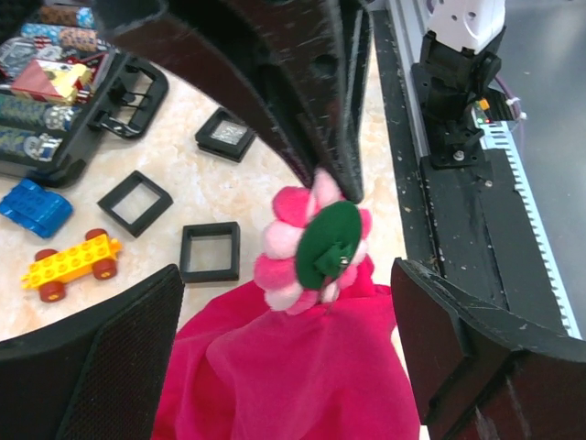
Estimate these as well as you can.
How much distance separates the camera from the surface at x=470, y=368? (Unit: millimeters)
The depth is 85 millimeters.
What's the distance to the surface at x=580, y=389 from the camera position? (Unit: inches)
It's roughly 2.1 inches from the lens.
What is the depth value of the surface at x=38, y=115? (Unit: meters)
Maybe 0.538 meters.
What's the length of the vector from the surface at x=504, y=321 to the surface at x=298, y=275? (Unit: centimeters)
They're about 8.5 centimeters apart.
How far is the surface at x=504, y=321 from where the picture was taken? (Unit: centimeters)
Around 9.0 centimeters.
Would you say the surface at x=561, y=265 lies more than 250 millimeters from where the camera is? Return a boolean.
True
